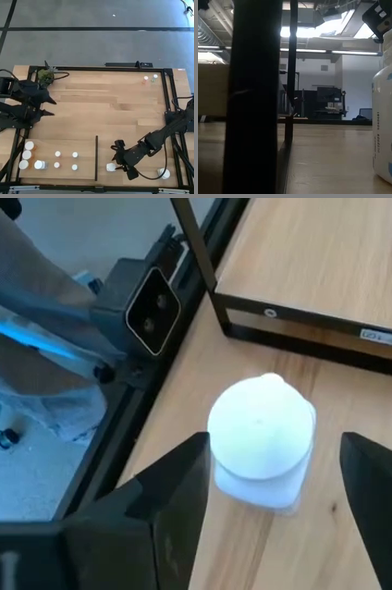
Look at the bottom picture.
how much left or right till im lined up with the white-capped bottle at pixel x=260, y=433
left: 0.006 meters

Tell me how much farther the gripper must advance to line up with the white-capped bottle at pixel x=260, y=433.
0.016 meters

